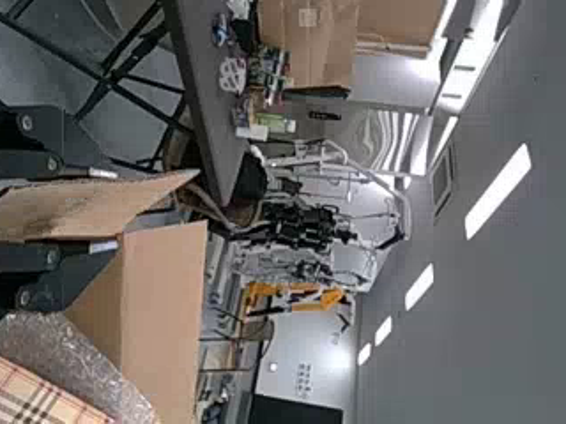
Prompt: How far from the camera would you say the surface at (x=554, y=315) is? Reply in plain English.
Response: From the viewpoint of this photo, the surface at (x=554, y=315) is 2.47 m away.

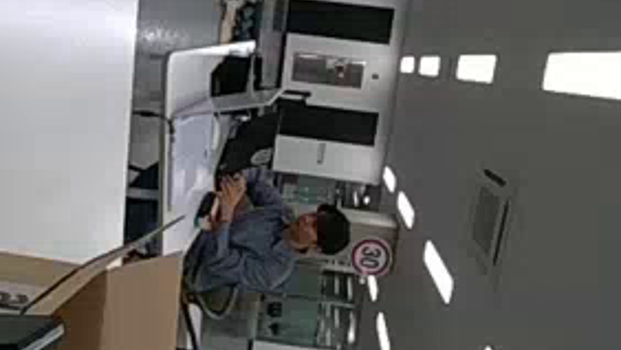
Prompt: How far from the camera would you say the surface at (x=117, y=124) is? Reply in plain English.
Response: From the viewpoint of this photo, the surface at (x=117, y=124) is 0.57 m away.

